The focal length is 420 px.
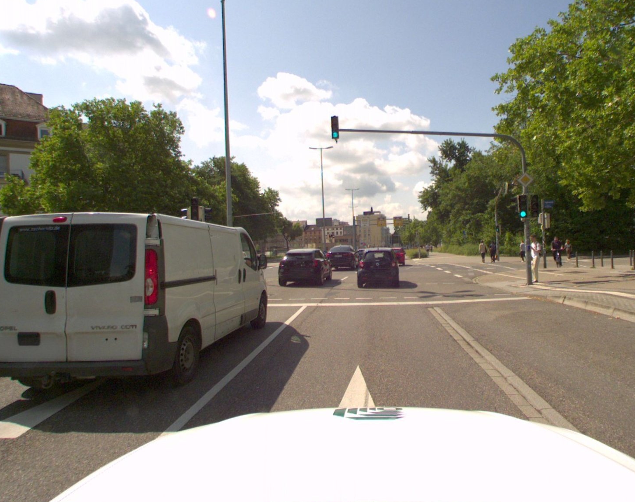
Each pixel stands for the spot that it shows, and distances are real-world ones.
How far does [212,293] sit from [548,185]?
36.3 meters

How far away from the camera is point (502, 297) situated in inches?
454

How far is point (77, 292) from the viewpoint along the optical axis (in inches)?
164

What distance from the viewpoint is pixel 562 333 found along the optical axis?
6.50 meters

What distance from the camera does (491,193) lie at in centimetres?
4996

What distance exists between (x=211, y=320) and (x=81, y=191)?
34.3 m

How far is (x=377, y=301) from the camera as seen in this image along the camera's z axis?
39.1 feet

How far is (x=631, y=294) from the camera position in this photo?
8.73 metres

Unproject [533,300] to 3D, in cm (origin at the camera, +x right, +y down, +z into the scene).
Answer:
(560, 127, 1042)

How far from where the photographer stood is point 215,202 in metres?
41.9

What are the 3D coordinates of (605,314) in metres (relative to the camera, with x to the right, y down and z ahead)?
(5.63, 1.23, 7.72)

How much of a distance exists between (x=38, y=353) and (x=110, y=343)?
654 millimetres

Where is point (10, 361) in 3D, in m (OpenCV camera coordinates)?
(-2.75, 0.99, 4.19)

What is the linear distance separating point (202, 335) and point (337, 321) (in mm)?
4010

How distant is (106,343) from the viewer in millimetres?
4163

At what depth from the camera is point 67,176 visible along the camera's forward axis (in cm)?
3736

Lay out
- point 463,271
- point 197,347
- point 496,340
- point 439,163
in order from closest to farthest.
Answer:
point 197,347, point 496,340, point 463,271, point 439,163

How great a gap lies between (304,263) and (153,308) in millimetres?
12705

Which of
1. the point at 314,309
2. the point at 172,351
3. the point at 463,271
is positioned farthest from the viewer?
the point at 463,271

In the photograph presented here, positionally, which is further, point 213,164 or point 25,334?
point 213,164

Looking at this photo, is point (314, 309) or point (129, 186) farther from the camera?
point (129, 186)

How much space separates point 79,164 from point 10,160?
20.7m

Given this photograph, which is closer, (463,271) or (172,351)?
(172,351)
